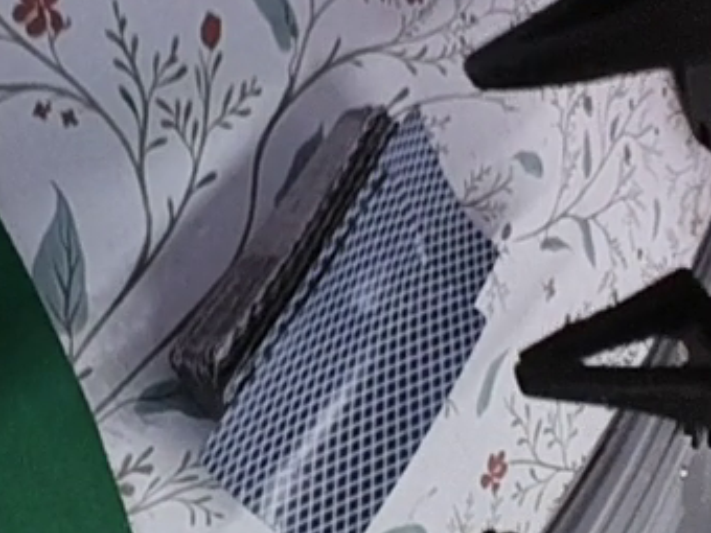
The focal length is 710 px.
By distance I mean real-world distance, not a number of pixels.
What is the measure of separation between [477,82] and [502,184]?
121 mm

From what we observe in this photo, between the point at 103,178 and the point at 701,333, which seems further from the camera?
the point at 701,333

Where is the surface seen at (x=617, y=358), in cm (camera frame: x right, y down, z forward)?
(14.3, 5.0, 36.9)

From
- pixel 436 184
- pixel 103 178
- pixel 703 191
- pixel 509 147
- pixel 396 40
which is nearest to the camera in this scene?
pixel 103 178

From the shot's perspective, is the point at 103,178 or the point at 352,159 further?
the point at 352,159

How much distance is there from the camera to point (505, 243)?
0.897 feet

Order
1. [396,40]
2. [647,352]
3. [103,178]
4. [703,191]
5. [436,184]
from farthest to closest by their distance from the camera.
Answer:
1. [703,191]
2. [647,352]
3. [396,40]
4. [436,184]
5. [103,178]

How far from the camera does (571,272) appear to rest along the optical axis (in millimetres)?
320

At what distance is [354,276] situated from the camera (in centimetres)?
17.2

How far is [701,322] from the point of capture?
0.687 feet

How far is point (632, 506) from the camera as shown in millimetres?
400

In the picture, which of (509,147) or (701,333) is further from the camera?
(509,147)

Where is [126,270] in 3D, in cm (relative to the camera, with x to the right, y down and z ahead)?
(-5.1, 0.1, 15.4)

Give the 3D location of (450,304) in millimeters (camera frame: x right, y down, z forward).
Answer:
(26, 10, 198)

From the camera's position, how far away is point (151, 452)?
15.9 centimetres

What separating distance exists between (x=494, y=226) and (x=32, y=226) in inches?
6.99

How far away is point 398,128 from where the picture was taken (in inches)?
7.08

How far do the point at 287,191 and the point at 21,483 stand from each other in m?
0.100

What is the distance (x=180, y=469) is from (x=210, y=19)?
11.2 centimetres

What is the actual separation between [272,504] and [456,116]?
0.501 feet

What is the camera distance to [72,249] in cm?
14.3

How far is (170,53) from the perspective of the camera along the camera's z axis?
16.0 centimetres

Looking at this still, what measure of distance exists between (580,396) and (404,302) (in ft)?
0.208
